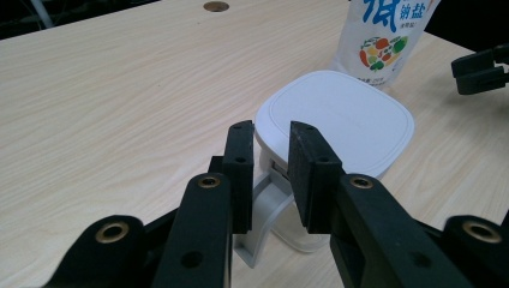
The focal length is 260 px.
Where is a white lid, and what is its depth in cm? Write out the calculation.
Location: (363, 121)
Opposite edges: (257, 115), (413, 129)
Apparent size = sqrt((413 - 257)**2 + (129 - 115)**2) = 157 px
True size ~ 8.0 cm
Distance from the camera = focal length * true size / apparent size = 260 * 8.0 / 157 = 13.2 cm
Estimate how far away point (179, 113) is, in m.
0.303
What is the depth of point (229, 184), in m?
0.075
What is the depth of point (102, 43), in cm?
38.9
